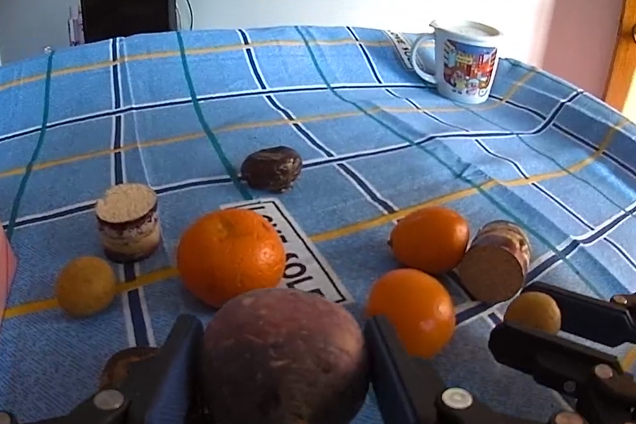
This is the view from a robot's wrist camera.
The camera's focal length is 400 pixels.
The small layered cake jar stays put; if you carried the big purple-brown fruit at <284, 366> there, would you move it right or left across the image? Answer: left
Pretend the robot grabs the small layered cake jar and brings it to the printed mug. Does the gripper carry it left or right in the frame? Answer: right
If the robot picked up the dark wrinkled fruit at <271, 168>, which horizontal direction would it need to carry it to reach the small layered cake jar? Answer: left
Is the measured width of the dark wrinkled fruit at <271, 168> above 6 centimeters? Answer yes or no. Answer: no
In image coordinates, must the big purple-brown fruit at <284, 366> move up or down to reach the small layered cake jar? Answer: up
To get to the small layered cake jar, which way along the depth axis does the printed mug move, closer to the camera or farther from it? Answer: closer
which direction in depth does the printed mug travel to get to the big purple-brown fruit at <284, 366>: farther from the camera or closer to it? Answer: closer
